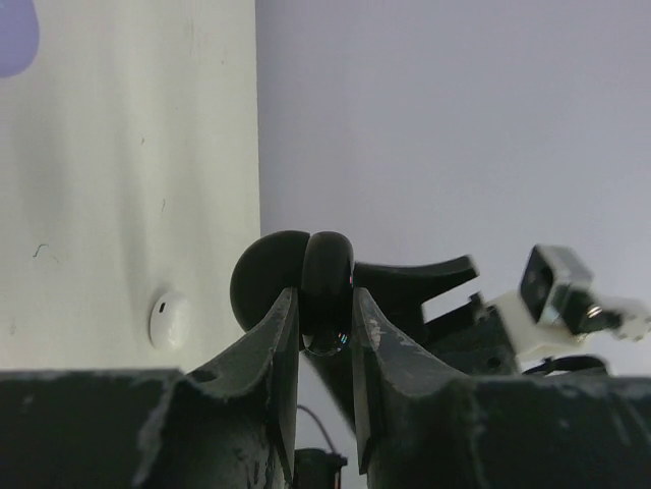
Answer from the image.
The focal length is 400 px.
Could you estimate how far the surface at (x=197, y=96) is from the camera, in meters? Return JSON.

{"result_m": 0.395}

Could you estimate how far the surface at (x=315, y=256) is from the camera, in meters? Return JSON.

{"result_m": 0.142}

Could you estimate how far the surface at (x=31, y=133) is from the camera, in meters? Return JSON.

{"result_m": 0.186}

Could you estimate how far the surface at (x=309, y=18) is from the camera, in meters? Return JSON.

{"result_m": 0.681}

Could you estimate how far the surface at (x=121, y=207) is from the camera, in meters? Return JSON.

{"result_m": 0.264}

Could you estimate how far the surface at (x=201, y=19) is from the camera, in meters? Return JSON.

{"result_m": 0.401}

